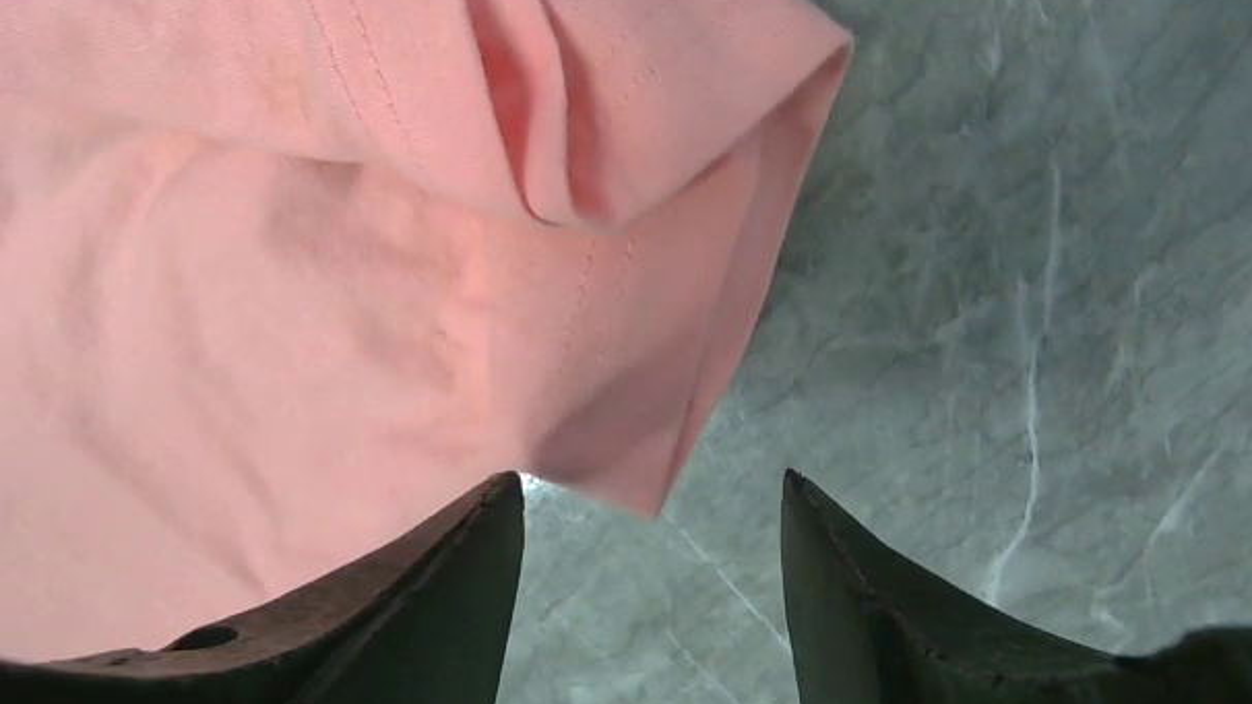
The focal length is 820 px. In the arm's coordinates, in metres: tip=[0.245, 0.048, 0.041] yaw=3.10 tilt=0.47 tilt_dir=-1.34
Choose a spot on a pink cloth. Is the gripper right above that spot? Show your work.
Pink cloth: pixel (397, 203)
Going straight down, the gripper lands at: (670, 431)
Error right in the picture ~ -0.058 m
Error up in the picture ~ 0.046 m
Picture right, in the arm's axes = (cos(yaw), sin(yaw)) = (cos(3.10), sin(3.10)) = (-0.999, 0.042)
Picture up, in the arm's axes = (-sin(yaw), cos(yaw)) = (-0.042, -0.999)
Move = error right * picture right + error up * picture up = -0.058 * (-0.999, 0.042) + 0.046 * (-0.042, -0.999) = (0.056, -0.048) m
New position = tip + move = (0.245, 0.048) + (0.056, -0.048) = (0.301, 0.000) m
Distance to move = sqrt(0.056**2 + (-0.048)**2) = 0.074 m
Lined up (within 0.02 m)? 0.074 >= 0.02, so no
